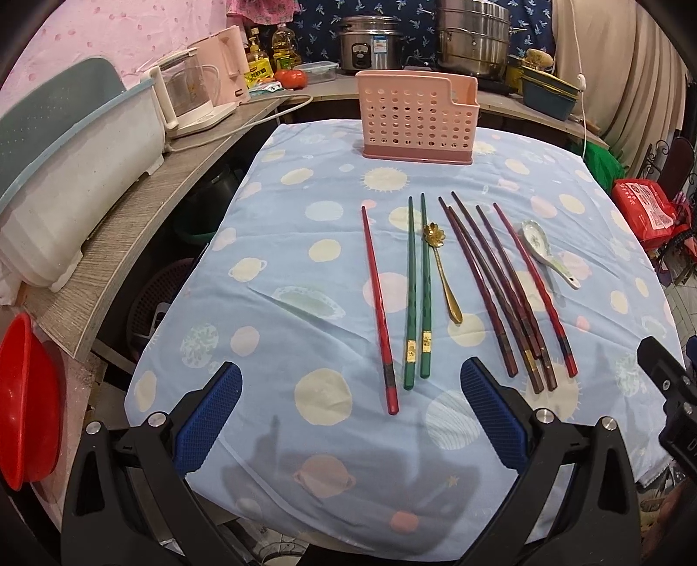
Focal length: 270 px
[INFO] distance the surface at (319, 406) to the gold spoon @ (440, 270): 0.171 meters.
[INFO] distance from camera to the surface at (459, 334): 0.215 meters.
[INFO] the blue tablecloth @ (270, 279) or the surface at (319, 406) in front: The surface at (319, 406).
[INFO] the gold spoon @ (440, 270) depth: 0.257 meters.
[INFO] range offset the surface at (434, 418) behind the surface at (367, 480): 0.024 meters.
